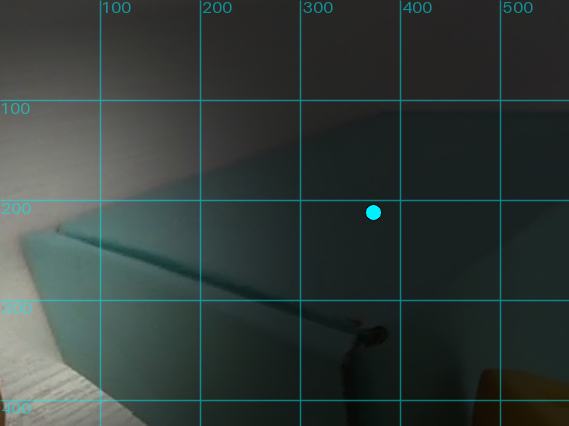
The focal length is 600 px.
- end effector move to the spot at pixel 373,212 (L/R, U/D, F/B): Right by 0.03 metres, up by 0.01 metres, forward by 0.04 metres.
